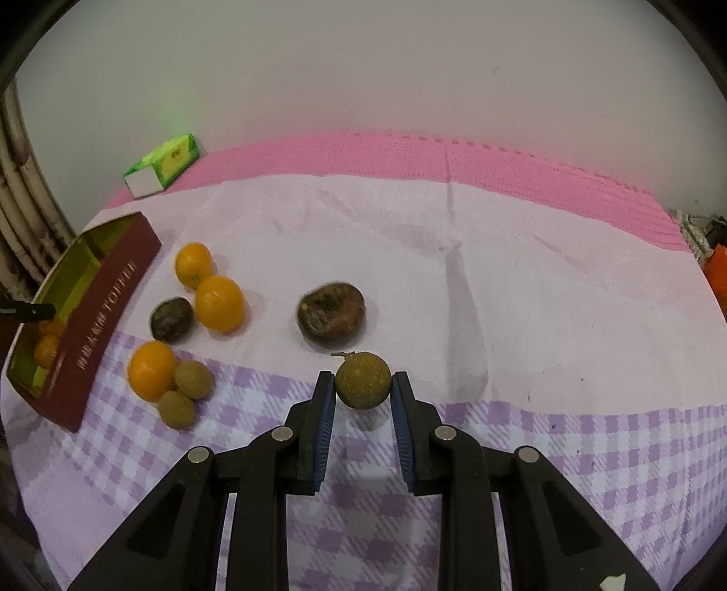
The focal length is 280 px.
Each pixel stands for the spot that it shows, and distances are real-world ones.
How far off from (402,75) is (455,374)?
15.73 inches

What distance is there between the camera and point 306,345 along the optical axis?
17.2cm

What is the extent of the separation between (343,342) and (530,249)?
0.600 feet

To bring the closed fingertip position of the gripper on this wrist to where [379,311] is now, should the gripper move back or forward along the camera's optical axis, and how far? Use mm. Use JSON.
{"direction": "forward", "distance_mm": 55}

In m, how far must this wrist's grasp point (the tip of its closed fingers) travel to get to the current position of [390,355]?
0.04

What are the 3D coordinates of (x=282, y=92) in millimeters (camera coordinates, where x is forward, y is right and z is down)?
(334, -125, -346)

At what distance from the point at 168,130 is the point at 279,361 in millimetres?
570

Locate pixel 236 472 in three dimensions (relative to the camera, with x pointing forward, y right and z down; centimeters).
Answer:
(6.4, -3.5, 4.6)

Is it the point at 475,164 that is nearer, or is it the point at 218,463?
the point at 218,463

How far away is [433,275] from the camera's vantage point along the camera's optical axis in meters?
0.20

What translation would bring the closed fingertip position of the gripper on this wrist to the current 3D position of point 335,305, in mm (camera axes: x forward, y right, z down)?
(32, -16, -39)

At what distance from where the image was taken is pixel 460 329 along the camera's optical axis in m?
0.17

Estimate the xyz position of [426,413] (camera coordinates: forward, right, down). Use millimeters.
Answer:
(89, 22, 36)

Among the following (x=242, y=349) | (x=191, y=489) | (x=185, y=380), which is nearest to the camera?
(x=191, y=489)

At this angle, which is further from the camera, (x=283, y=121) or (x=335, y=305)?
(x=283, y=121)

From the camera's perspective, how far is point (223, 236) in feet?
0.82

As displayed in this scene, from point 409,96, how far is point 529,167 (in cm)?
20.2

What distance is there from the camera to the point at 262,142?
0.41 metres

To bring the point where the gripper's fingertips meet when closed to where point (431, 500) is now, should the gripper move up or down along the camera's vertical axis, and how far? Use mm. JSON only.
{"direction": "down", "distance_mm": 59}

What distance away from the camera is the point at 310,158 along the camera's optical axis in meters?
0.34

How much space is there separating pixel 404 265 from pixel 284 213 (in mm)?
138

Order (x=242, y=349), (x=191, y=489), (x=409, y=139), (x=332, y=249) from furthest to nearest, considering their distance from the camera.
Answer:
(x=409, y=139), (x=332, y=249), (x=242, y=349), (x=191, y=489)

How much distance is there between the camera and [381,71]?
0.29 metres

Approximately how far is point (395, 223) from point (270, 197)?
0.15 metres

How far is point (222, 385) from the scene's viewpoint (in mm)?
157

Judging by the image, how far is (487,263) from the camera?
204mm

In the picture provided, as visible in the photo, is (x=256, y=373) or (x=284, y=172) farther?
(x=284, y=172)
